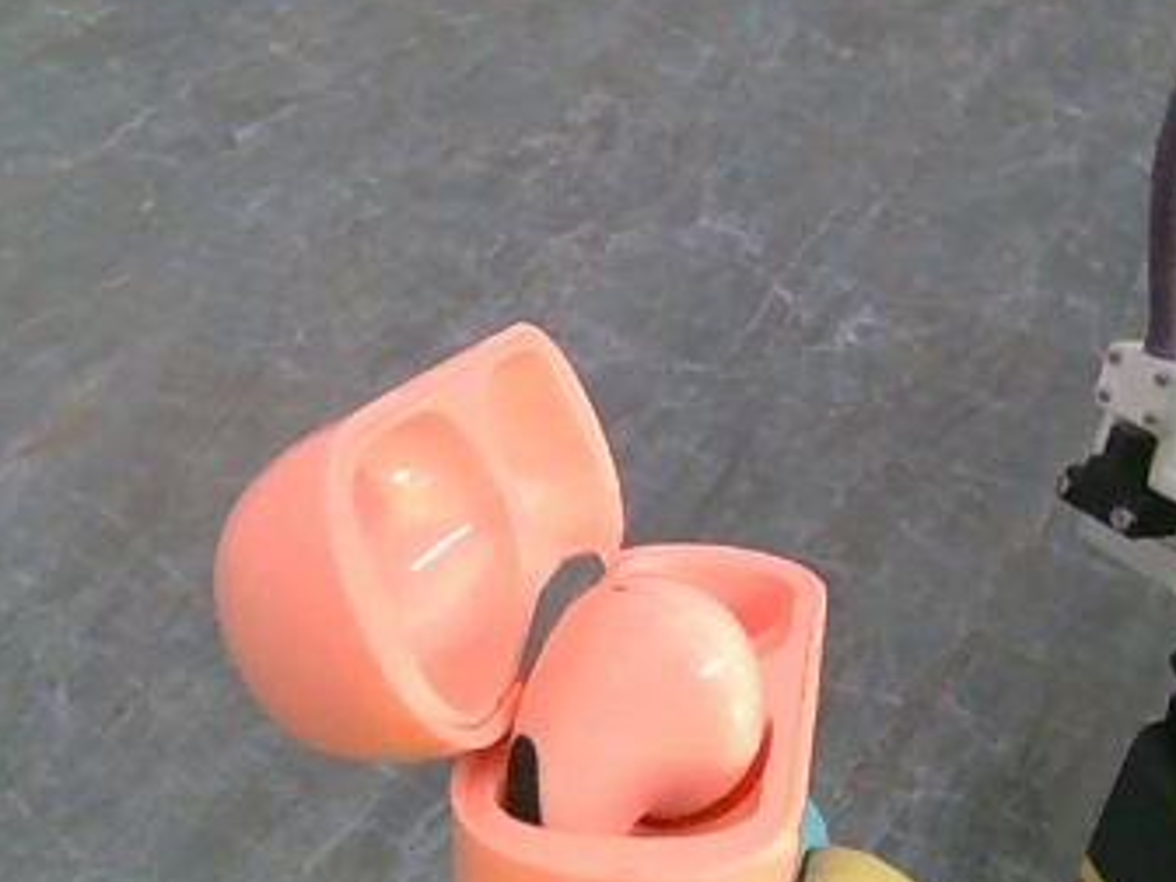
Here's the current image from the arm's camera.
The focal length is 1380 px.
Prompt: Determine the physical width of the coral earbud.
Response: 1.5 centimetres

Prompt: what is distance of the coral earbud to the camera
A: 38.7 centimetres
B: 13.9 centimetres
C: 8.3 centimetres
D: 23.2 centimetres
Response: C

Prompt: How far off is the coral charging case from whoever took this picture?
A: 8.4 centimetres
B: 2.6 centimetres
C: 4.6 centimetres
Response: A

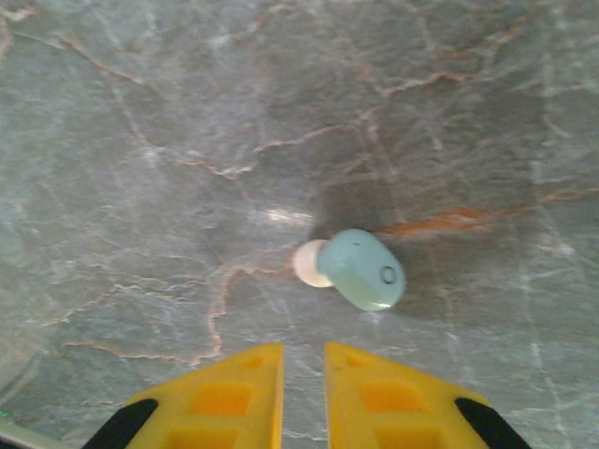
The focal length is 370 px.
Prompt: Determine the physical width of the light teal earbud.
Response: 1.5 centimetres

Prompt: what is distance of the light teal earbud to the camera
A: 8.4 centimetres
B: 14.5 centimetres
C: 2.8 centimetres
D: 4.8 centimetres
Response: A

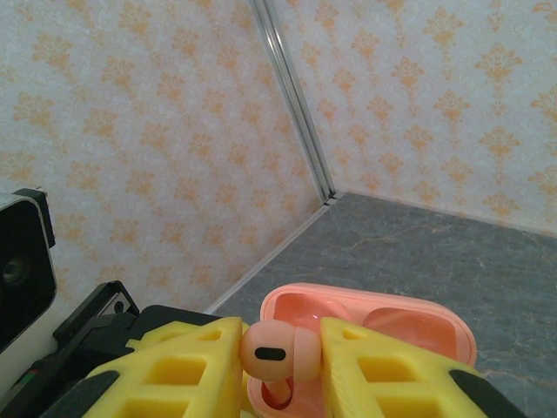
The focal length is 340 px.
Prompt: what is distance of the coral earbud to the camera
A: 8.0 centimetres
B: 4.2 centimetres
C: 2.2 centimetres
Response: A

